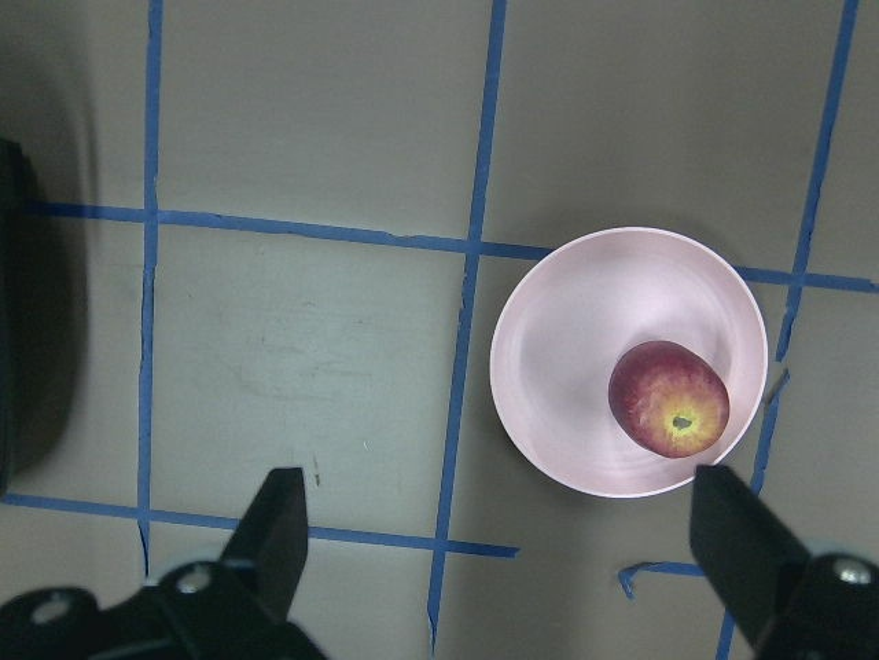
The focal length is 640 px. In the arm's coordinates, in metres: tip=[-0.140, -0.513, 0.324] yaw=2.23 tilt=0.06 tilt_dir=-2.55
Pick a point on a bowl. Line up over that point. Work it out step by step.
Bowl: at (614, 289)
Going straight down, the gripper lands at: (475, 318)
Gap right in the picture ≈ 0.102 m
Gap up in the picture ≈ 0.020 m
Picture right, in the arm's axes = (cos(yaw), sin(yaw)) = (cos(2.23), sin(2.23)) = (-0.612, 0.790)
Picture up, in the arm's axes = (-sin(yaw), cos(yaw)) = (-0.790, -0.612)
Move = gap right * picture right + gap up * picture up = 0.102 * (-0.612, 0.790) + 0.020 * (-0.790, -0.612) = (-0.078, 0.068) m
Target = tip + move = (-0.140, -0.513) + (-0.078, 0.068) = (-0.218, -0.445) m
Distance to move = sqrt((-0.078)^2 + 0.068^2) = 0.103 m
Lined up before the move (within 0.02 m)? 0.103 >= 0.02, so no
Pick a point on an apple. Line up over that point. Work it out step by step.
Apple: at (666, 395)
Going straight down, the gripper lands at: (475, 318)
Gap right in the picture ≈ 0.121 m
Gap up in the picture ≈ -0.043 m
Picture right, in the arm's axes = (cos(yaw), sin(yaw)) = (cos(2.23), sin(2.23)) = (-0.612, 0.790)
Picture up, in the arm's axes = (-sin(yaw), cos(yaw)) = (-0.790, -0.612)
Move = gap right * picture right + gap up * picture up = 0.121 * (-0.612, 0.790) + (-0.043) * (-0.790, -0.612) = (-0.040, 0.122) m
Target = tip + move = (-0.140, -0.513) + (-0.040, 0.122) = (-0.180, -0.391) m
Distance to move = sqrt((-0.040)^2 + 0.122^2) = 0.128 m
Lined up before the move (within 0.02 m)? 0.128 >= 0.02, so no
